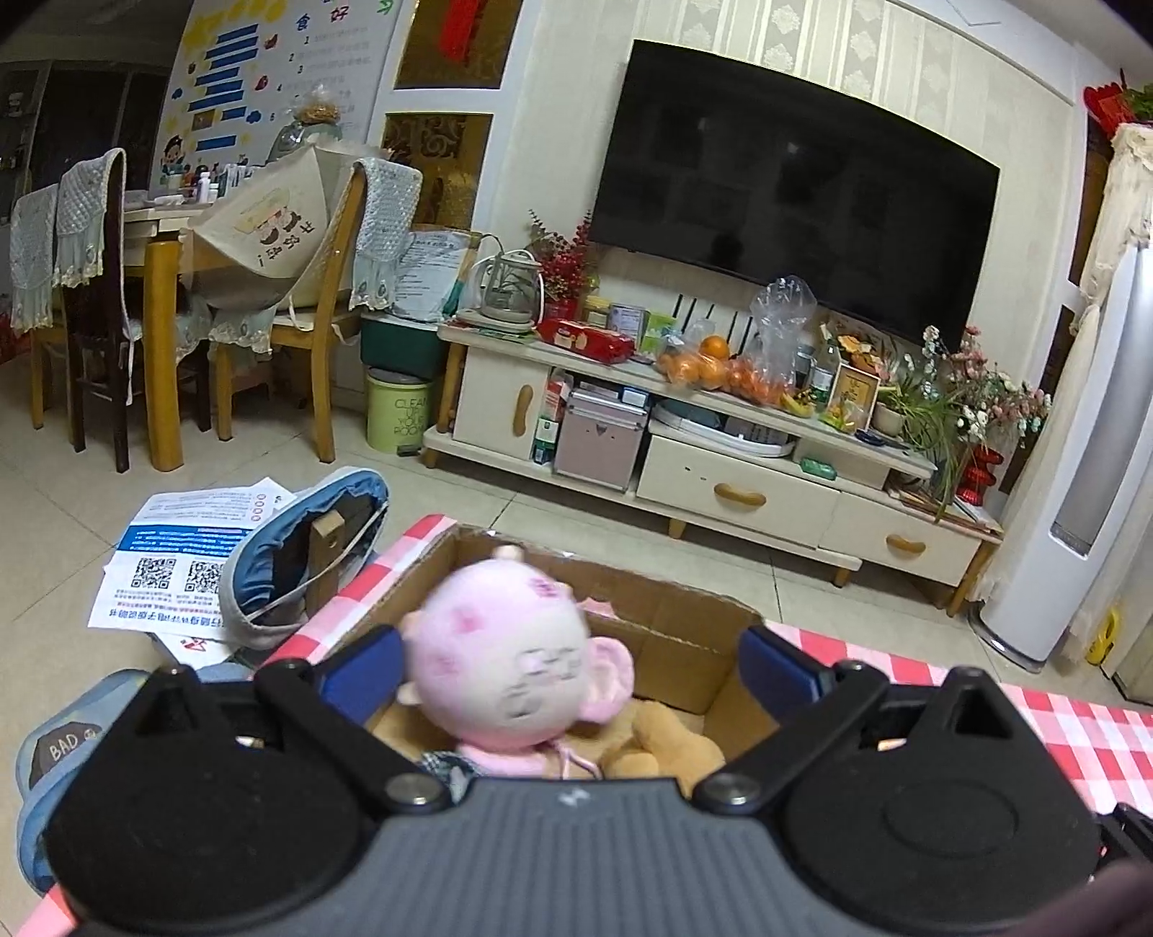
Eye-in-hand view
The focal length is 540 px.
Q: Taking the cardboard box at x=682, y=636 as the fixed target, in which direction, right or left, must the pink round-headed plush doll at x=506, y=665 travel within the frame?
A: right
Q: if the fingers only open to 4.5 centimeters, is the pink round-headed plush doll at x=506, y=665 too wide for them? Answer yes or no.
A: yes
